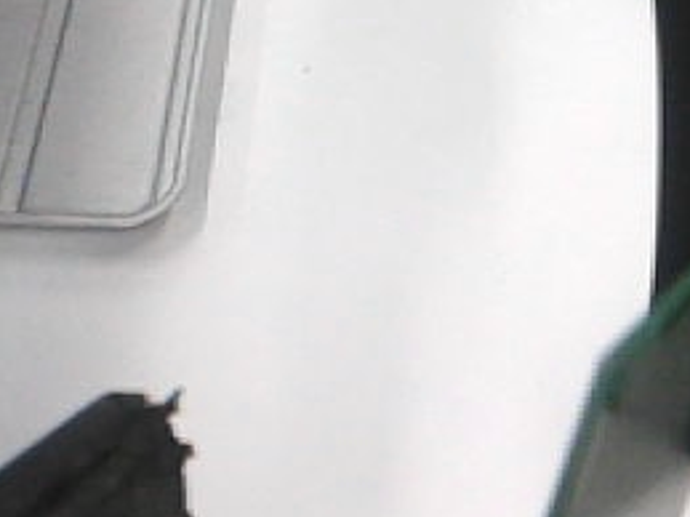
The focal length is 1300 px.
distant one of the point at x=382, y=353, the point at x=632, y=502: point at x=382, y=353
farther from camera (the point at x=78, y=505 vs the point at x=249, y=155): point at x=249, y=155
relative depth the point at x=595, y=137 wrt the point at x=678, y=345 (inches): 12.1
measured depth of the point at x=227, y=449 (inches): 14.3
